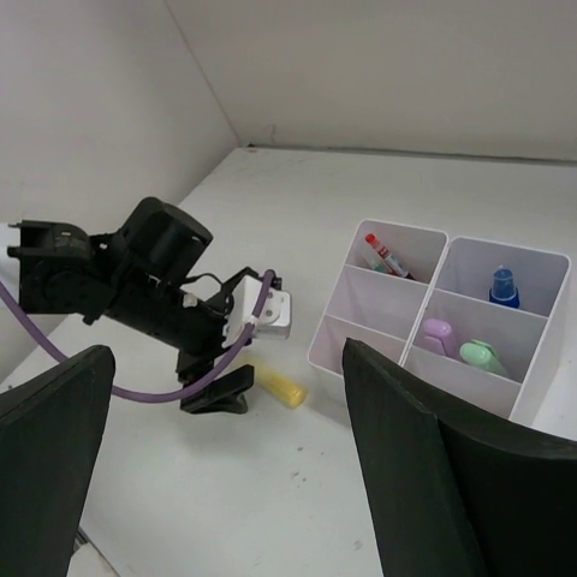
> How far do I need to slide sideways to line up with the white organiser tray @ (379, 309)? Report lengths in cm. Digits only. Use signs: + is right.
15.0
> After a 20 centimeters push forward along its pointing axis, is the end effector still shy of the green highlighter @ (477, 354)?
Nope
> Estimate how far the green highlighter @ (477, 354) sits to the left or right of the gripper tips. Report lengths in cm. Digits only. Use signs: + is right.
18.5
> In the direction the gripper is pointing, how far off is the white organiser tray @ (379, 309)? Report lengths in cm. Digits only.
22.7
